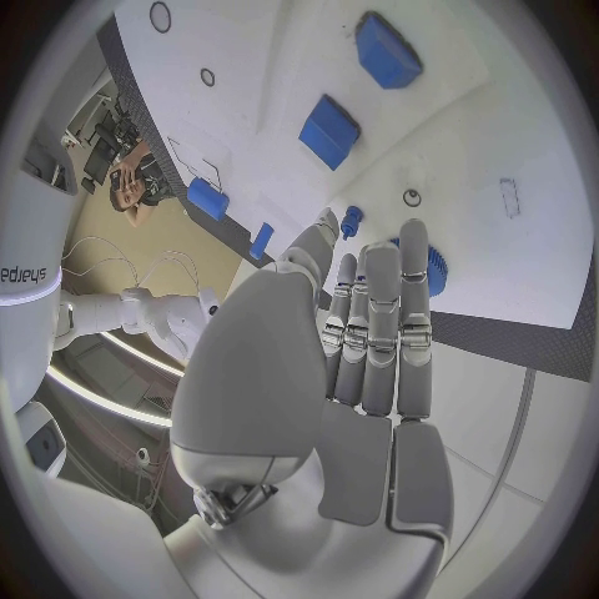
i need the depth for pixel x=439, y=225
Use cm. 8.2
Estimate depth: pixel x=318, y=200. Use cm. 12.9
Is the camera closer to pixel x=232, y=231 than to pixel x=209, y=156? Nope.
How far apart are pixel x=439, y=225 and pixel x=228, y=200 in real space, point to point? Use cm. 26.2
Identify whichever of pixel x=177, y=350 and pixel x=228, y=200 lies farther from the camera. pixel x=177, y=350
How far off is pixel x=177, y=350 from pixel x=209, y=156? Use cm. 30.1
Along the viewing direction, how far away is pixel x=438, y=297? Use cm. 14.5
